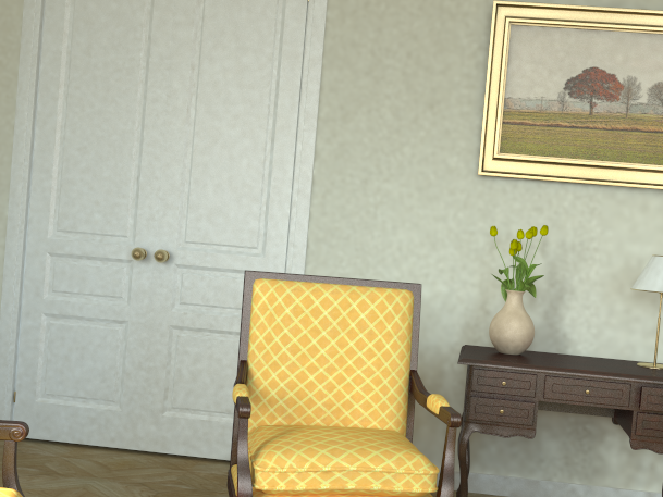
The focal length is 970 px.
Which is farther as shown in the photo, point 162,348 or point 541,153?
point 162,348

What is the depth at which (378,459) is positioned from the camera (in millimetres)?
3016

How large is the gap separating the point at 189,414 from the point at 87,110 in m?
1.70

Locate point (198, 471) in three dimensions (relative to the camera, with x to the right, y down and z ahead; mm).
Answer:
(-669, 1127, 4898)

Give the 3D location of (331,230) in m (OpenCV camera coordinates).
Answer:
(0.00, -0.10, 5.00)

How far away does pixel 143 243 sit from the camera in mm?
5172

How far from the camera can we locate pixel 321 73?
5.01 m

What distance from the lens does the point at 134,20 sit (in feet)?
17.0

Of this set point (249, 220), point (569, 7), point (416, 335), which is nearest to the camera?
point (416, 335)

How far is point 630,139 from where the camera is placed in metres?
4.75

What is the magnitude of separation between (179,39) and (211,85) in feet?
0.97

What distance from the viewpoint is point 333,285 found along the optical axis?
11.7ft

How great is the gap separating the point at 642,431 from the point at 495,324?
2.65 feet

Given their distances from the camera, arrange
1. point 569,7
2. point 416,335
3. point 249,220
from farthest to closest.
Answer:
point 249,220, point 569,7, point 416,335

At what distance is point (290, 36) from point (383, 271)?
1312 mm

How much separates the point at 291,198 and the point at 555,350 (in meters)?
1.57

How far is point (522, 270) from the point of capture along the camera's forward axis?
4.40 meters

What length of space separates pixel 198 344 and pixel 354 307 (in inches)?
70.7

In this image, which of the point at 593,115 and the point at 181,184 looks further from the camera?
the point at 181,184

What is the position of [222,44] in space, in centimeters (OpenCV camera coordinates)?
(-57, -107, 511)

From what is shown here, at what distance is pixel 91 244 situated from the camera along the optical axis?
17.1 ft

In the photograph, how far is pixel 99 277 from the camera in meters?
5.21
